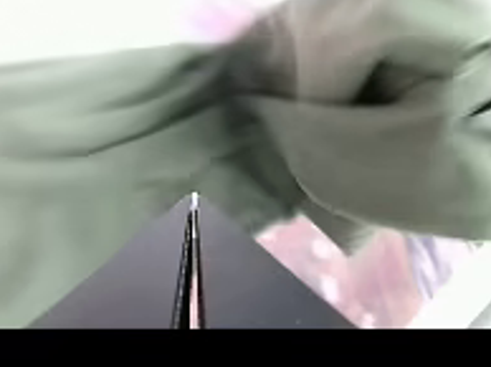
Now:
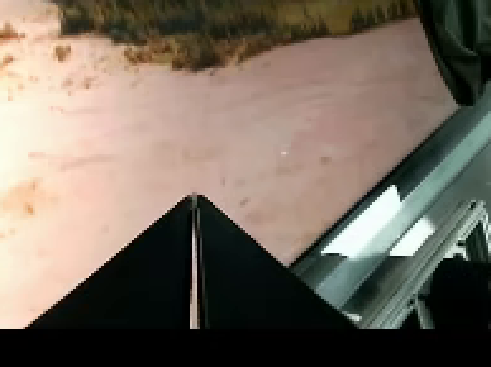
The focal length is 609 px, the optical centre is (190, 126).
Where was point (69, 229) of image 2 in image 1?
out of view
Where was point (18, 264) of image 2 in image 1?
out of view
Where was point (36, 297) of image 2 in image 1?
out of view
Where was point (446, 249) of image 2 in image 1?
out of view
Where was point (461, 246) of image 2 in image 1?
out of view
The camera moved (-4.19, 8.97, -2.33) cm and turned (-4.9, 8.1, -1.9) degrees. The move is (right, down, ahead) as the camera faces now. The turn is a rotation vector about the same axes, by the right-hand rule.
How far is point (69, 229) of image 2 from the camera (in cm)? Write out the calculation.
Match in image 1: out of view, so can't triangulate
Estimated depth ≈ 45.9 cm
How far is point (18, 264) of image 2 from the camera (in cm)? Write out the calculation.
Match in image 1: out of view, so can't triangulate
Estimated depth ≈ 43.0 cm
